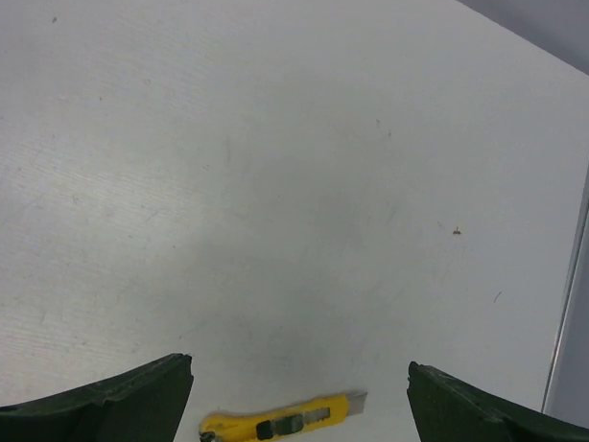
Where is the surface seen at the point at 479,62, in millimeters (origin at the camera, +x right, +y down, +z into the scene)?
(189, -162, 379)

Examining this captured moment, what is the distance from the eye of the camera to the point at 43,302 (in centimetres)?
28.3

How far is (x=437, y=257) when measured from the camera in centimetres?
37.1

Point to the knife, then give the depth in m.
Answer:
(280, 427), 0.312 m

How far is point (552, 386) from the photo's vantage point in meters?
0.412

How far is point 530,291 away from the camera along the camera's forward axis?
401 millimetres

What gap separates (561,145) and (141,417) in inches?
18.73

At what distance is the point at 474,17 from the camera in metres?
0.376

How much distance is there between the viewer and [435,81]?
36.7cm

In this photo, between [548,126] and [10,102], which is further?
[548,126]

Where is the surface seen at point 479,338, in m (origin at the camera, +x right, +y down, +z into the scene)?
(0.190, 0.121, 0.385)

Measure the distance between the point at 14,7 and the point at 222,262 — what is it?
24.5 cm

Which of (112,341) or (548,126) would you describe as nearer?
(112,341)

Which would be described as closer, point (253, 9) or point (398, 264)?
point (253, 9)

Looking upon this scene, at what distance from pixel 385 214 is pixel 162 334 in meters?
0.221

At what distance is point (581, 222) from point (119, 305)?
483 mm

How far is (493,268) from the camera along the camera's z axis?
388 millimetres

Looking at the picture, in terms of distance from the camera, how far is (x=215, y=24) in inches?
12.33
